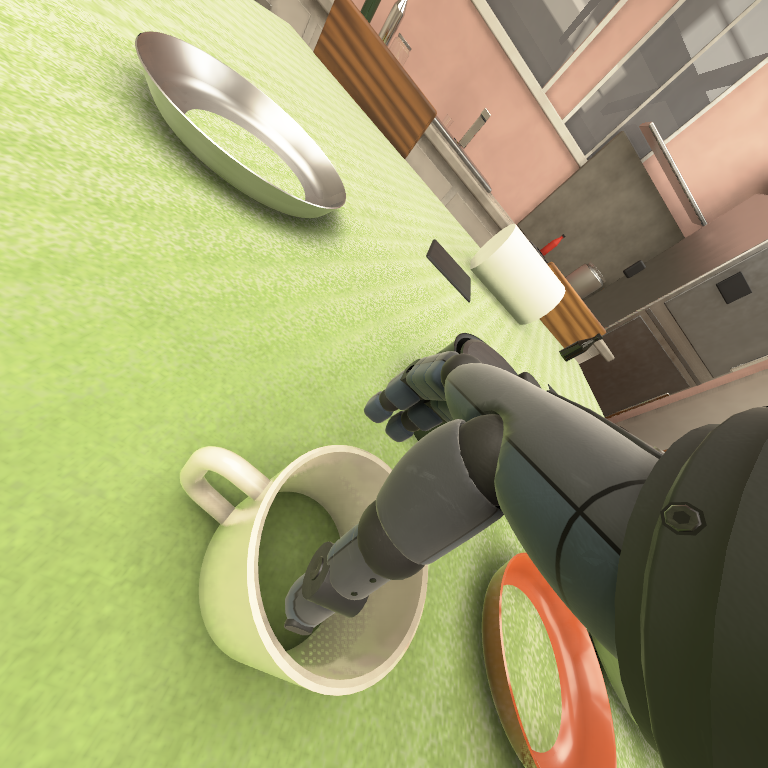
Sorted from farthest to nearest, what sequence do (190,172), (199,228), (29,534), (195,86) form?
(195,86)
(190,172)
(199,228)
(29,534)

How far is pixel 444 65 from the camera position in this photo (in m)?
2.187

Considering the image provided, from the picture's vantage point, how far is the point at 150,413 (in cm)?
17.8

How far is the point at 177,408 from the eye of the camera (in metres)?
0.189

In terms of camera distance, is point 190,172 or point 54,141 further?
point 190,172

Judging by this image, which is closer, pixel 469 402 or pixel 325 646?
pixel 469 402

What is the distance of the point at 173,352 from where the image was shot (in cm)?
20.5

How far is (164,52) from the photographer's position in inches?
13.31

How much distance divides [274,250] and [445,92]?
2.968m

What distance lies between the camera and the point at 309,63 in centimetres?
93.5

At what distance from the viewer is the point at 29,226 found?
18.5 centimetres

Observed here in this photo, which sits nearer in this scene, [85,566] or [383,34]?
[85,566]

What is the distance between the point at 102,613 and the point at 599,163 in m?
3.380

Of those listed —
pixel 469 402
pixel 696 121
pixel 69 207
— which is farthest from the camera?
pixel 696 121

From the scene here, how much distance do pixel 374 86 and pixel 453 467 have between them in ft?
5.026

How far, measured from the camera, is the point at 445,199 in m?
1.941

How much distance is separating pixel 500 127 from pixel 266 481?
3.218m

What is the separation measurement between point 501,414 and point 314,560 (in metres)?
0.082

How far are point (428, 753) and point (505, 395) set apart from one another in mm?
260

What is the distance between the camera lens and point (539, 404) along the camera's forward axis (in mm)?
67

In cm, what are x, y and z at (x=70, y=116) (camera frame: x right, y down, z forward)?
(-27.0, -23.0, 24.6)

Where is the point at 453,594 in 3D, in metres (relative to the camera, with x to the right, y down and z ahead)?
(0.063, 0.191, 0.260)

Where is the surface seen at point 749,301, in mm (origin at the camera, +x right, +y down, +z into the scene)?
(2602, -587, 2036)
